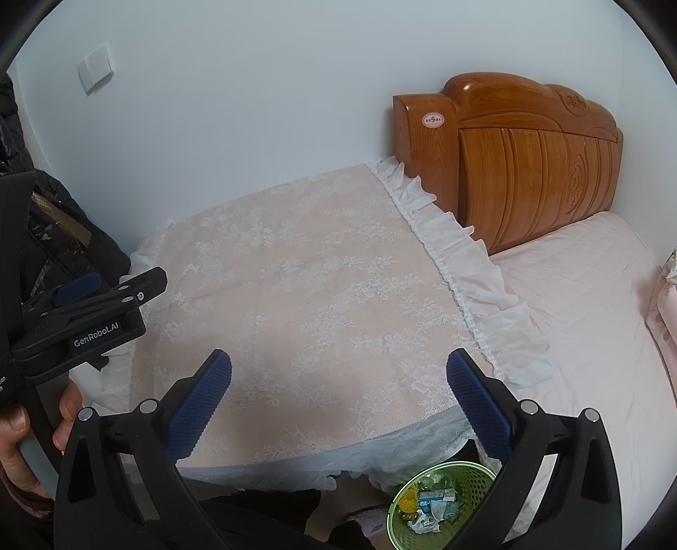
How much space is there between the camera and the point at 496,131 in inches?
20.53

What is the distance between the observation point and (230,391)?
1.021 feet

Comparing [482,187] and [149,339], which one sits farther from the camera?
[482,187]

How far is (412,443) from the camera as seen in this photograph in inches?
14.72

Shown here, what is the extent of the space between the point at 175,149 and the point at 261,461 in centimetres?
64.6

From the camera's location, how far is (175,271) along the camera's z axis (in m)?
0.483

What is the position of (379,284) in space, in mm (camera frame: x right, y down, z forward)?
(62, 15, 394)

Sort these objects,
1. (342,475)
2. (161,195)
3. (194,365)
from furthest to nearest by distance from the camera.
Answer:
1. (342,475)
2. (161,195)
3. (194,365)

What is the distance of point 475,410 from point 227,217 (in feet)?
2.025

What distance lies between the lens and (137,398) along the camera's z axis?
0.305 metres

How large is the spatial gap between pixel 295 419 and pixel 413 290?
24.5cm

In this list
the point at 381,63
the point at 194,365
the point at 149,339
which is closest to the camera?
the point at 194,365

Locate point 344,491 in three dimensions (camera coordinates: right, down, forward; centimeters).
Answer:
(2.5, 81.8, 73.7)

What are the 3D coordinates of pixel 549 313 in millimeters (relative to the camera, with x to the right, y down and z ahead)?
(659, 118, 614)

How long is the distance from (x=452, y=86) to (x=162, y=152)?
72.1 cm

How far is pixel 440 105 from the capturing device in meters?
0.469

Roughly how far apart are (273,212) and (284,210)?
2.6cm

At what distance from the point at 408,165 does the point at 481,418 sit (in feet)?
1.940

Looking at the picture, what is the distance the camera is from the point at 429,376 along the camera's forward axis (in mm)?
292

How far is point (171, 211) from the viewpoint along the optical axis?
586 mm

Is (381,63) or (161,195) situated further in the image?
(161,195)

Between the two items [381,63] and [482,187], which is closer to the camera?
[381,63]

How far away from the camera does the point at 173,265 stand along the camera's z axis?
0.498m
